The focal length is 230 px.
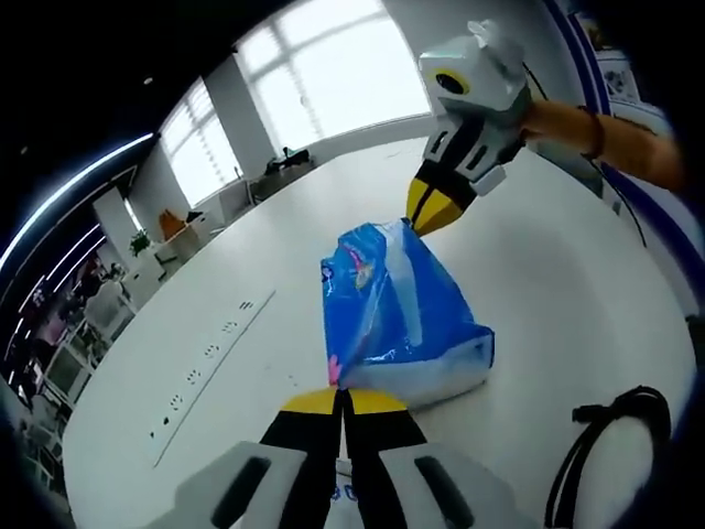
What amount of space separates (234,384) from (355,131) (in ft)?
7.616

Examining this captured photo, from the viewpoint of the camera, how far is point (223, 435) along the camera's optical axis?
15.4 cm

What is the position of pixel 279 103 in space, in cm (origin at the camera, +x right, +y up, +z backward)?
(-79.6, 204.6, -203.3)

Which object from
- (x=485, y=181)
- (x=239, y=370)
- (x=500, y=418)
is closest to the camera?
(x=500, y=418)

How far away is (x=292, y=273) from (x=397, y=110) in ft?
6.913

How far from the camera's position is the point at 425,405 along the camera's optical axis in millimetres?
135

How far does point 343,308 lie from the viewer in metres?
0.133

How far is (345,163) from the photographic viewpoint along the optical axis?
1.111 meters

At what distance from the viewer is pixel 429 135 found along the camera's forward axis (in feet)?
5.435

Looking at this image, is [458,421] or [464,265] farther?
[464,265]

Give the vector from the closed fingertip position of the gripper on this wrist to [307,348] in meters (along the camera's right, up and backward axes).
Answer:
(-0.036, -0.014, -0.090)

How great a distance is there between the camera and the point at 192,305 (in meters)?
0.391

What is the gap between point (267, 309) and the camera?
0.290 m

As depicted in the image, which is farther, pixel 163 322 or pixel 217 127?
pixel 217 127

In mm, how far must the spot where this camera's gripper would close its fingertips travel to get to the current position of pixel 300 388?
78

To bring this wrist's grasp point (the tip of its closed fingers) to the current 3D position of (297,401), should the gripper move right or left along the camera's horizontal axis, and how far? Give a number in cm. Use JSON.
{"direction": "left", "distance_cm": 1.9}

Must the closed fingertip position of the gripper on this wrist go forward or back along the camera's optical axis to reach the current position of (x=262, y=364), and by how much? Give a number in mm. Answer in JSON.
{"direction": "forward", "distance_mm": 91}

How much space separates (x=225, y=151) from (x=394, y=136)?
2.505 m

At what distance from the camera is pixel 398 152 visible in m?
0.943

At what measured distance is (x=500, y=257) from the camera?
0.218m

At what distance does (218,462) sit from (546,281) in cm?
26.9

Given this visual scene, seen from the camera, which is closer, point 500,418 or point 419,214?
point 500,418

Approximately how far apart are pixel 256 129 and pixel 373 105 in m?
1.538

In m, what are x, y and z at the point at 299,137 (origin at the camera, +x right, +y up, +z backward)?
(-0.566, 1.647, -2.282)

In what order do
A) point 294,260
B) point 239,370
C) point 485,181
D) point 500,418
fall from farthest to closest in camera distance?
point 294,260, point 239,370, point 485,181, point 500,418

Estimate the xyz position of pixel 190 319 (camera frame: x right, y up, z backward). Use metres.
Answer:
(-0.286, -0.069, -0.349)

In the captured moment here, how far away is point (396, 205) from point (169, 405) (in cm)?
48.8
